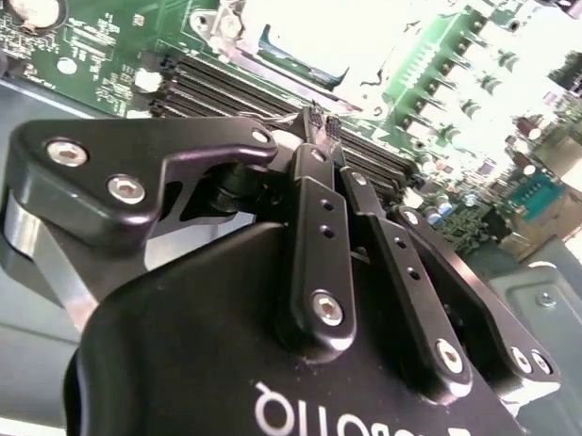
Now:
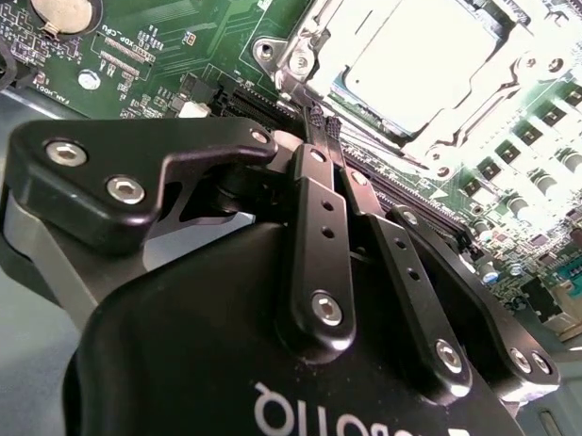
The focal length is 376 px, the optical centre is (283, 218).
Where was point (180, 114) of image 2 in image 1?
[136, 82]
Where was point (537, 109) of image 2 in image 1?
[449, 42]
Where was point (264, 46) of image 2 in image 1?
[201, 19]
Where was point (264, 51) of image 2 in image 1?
[202, 23]
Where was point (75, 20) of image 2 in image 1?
[47, 16]
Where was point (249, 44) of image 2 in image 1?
[187, 18]
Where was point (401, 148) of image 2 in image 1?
[333, 93]
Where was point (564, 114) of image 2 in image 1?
[471, 43]
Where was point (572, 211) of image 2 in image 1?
[508, 137]
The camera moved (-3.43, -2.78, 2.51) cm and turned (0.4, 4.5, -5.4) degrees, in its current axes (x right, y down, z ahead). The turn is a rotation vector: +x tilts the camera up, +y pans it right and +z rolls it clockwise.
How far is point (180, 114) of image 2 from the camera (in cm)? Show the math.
In image 1: (136, 82)
Lens distortion: small
Without the rotation = (136, 82) rotated by (-0.4, -4.5, 5.4) degrees = (115, 65)
Parallax in x = 115 - 180 = -65 px
Pixels from centre = 115 - 283 = -168 px
Depth = (focal length * move right - pixels from centre * move ahead) / parallax = (376 * (-3.43) - (-168) * 2.51) / (-65) = (-1289.68 - (-421.68)) / (-65) = -868 / (-65) = 13.4 cm
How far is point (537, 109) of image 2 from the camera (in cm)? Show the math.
In image 1: (449, 42)
Lens distortion: small
Without the rotation = (449, 42) rotated by (-0.4, -4.5, 5.4) degrees = (429, 65)
Parallax in x = 429 - 537 = -108 px
Pixels from centre = 429 - 283 = 146 px
Depth = (focal length * move right - pixels from centre * move ahead) / parallax = (376 * (-3.43) - 146 * 2.51) / (-108) = (-1289.68 - 366.46) / (-108) = -1656.14 / (-108) = 15.3 cm
